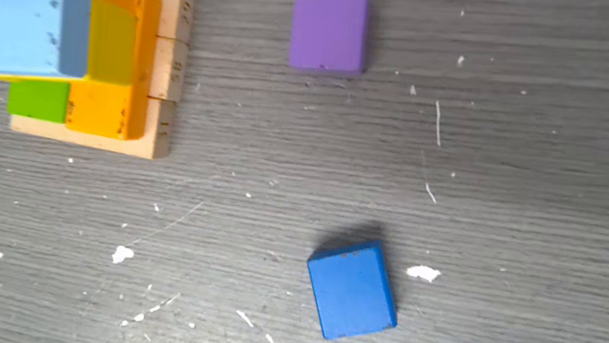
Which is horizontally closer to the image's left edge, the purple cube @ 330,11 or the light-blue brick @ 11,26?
the light-blue brick
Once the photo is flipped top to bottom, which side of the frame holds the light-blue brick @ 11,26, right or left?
left
